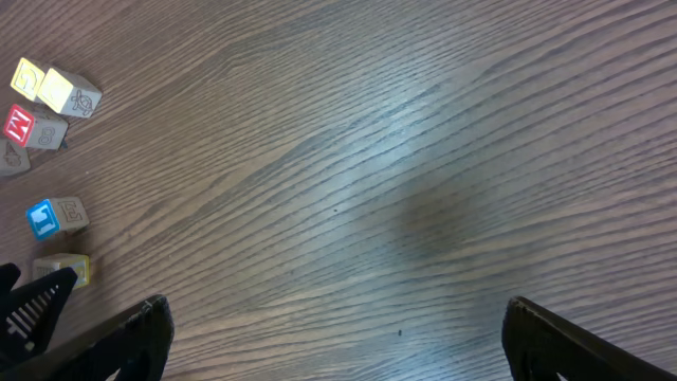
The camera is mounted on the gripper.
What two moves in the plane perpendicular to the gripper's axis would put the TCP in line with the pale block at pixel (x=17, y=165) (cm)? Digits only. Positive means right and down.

(-31.5, 4.7)

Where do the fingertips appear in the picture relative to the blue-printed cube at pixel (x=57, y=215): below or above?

below

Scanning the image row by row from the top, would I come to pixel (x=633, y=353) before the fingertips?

no

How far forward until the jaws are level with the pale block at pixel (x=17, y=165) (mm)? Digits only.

240

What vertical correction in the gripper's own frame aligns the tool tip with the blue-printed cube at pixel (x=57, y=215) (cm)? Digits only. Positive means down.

7.8

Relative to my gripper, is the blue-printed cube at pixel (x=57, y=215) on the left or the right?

left

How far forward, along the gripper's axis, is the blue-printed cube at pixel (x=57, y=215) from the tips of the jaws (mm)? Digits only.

197

